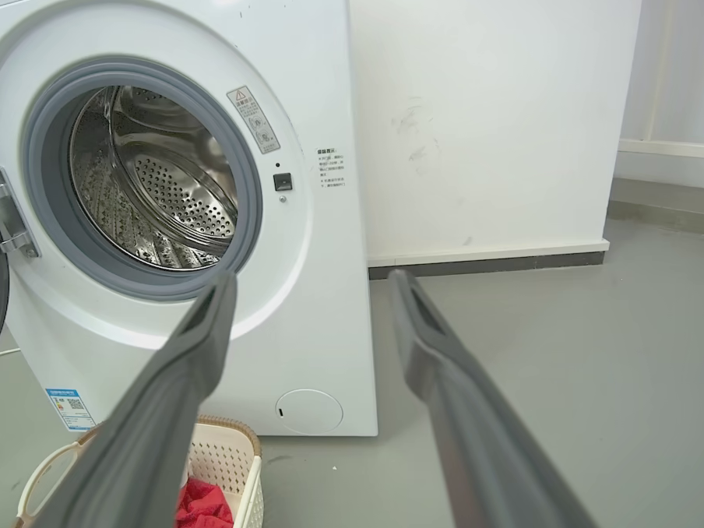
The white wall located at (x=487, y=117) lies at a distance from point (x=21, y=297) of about 107.9 centimeters.
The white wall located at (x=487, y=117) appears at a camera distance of 101.8 centimeters.
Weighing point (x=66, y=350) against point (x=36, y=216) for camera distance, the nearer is point (x=36, y=216).
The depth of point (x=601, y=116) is 101.3 centimeters.
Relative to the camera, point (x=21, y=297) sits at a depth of 55.2 centimeters.
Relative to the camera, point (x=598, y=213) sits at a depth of 112.6 centimeters.
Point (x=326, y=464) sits 66.4 centimeters from the camera.
